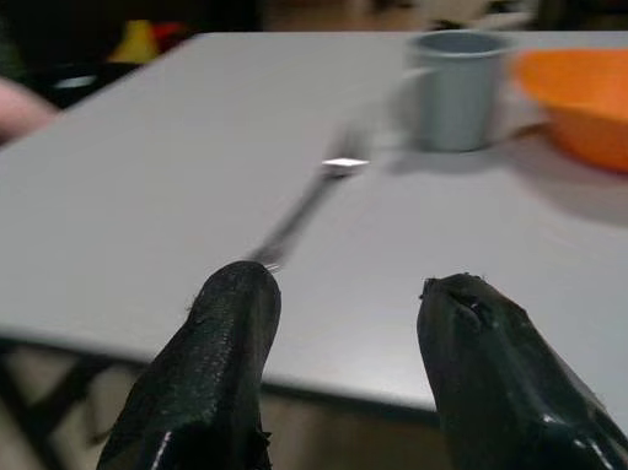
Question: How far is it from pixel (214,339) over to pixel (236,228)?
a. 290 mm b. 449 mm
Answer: a.

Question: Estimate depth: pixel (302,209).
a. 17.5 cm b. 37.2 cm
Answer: b.

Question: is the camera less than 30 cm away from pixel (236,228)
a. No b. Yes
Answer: a.

